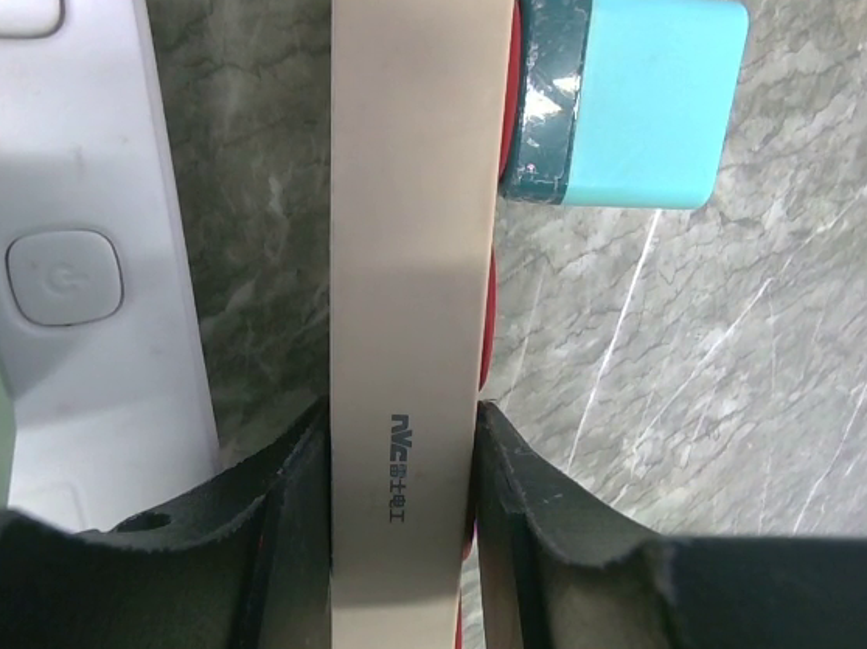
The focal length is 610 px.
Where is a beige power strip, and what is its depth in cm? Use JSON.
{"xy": [421, 33], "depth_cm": 9.2}
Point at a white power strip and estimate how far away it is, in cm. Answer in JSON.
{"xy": [55, 154], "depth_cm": 8.9}
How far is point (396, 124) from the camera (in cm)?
9.6
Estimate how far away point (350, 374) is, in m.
0.111
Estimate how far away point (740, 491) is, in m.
0.307
